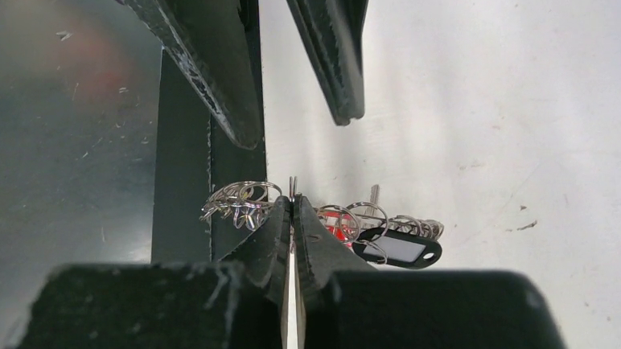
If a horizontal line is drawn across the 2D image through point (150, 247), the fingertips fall above it.
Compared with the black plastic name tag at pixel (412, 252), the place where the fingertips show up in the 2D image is higher.
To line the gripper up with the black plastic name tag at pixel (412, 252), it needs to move 0.060 m right.
